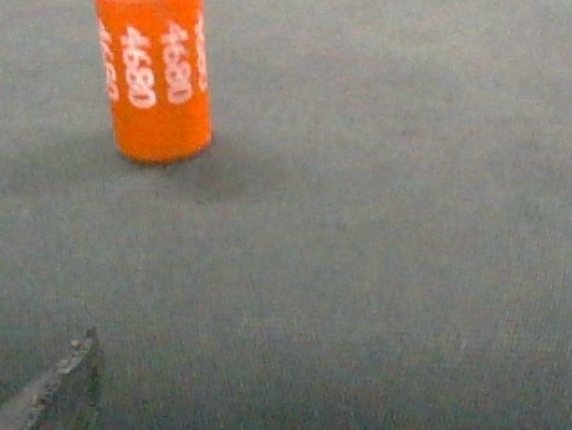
how far between the spot at (x=542, y=38) and the spot at (x=87, y=107)
Measure in centimeters. Just the number.
Answer: 30.9
how far between the spot at (x=130, y=206) and the spot at (x=276, y=262)
Measure in centimeters. Just the number.
Answer: 7.1
how far between the spot at (x=545, y=295) and the spot at (x=433, y=206)
Measure in centimeters. Just the number.
Answer: 6.2
The spot at (x=542, y=38) vs the spot at (x=433, y=206): is the first one nearer the camera?
Answer: no
Let me know the depth of the spot at (x=87, y=107). Measure in centimeters. Just the number.
Answer: 38.1
The spot at (x=462, y=37) — depth? Measure in centimeters. Just the number.
Answer: 49.7
Tell me which of the spot at (x=130, y=206) and the spot at (x=545, y=295) sits nearer to the lens.
Answer: spot at (x=545, y=295)
Work out how far the spot at (x=276, y=262) is from the camera's viewpoint. Measure in centimeters. Just the number.
Answer: 26.5
